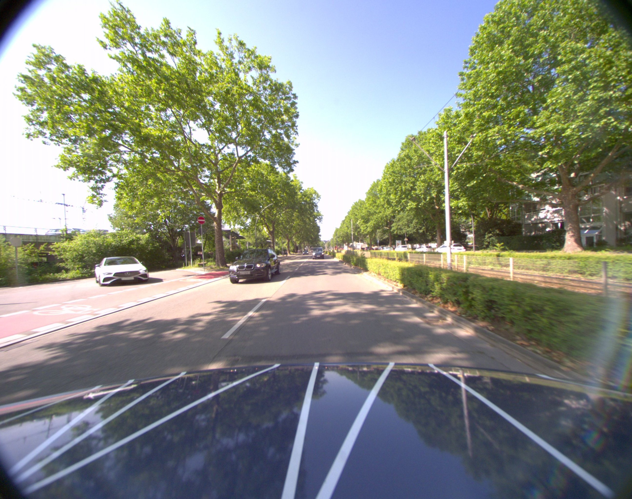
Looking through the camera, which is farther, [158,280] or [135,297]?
[158,280]

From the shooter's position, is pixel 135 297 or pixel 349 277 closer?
pixel 135 297

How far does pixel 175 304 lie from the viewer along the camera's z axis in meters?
7.65

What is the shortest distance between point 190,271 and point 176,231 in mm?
13539

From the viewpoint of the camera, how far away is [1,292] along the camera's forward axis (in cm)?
1193

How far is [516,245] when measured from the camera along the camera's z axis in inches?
1111

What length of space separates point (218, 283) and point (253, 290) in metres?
4.05

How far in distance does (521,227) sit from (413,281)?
37070 millimetres

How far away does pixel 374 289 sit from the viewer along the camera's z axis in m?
8.95

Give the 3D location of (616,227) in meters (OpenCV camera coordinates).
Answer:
(33.01, -2.63, 24.45)

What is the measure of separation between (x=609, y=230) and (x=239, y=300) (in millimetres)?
38880

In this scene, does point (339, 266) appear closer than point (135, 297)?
No

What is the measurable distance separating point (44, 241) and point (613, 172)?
51705 mm

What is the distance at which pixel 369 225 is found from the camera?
2531 inches

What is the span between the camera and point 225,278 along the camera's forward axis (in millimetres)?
14696

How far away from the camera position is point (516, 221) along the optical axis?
31.7 meters

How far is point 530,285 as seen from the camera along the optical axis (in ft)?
26.6

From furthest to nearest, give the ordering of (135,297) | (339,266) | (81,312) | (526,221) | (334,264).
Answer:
(526,221), (334,264), (339,266), (135,297), (81,312)

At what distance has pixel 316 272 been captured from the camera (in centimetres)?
1569

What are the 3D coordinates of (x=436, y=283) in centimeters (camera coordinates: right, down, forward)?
(286, 74, 532)

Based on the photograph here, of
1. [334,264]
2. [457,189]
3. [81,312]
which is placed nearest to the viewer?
[81,312]

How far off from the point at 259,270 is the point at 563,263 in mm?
12902

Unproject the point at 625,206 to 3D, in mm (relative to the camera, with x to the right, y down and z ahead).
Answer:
(33123, -4834, 23876)
